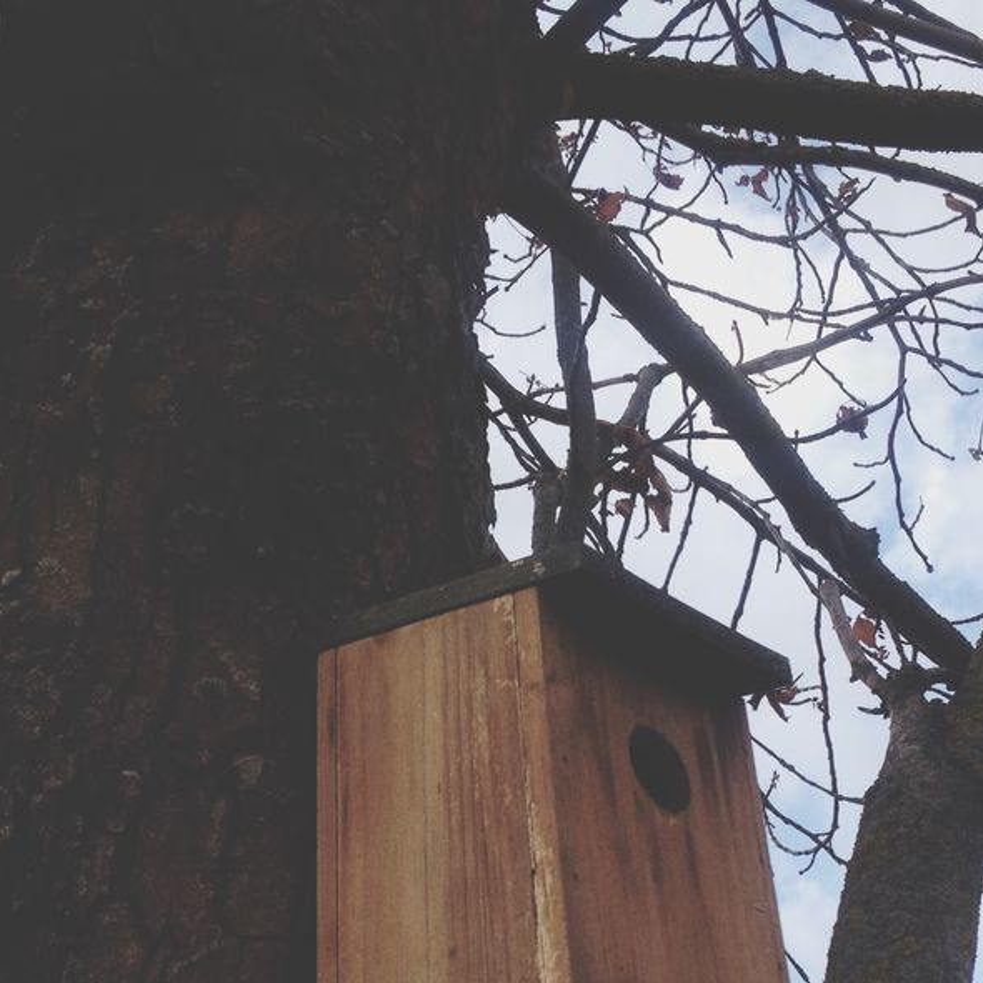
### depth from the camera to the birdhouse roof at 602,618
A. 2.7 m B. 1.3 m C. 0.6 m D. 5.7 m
B

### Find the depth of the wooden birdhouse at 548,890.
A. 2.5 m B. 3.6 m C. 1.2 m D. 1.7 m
C

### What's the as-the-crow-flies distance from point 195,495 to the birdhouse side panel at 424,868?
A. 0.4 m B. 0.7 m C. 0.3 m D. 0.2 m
D

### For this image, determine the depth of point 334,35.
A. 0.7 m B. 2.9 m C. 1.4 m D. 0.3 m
C

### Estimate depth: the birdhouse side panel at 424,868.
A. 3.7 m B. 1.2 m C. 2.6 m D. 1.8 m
B

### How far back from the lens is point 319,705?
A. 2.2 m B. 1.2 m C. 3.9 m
B

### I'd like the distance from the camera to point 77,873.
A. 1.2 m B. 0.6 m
A

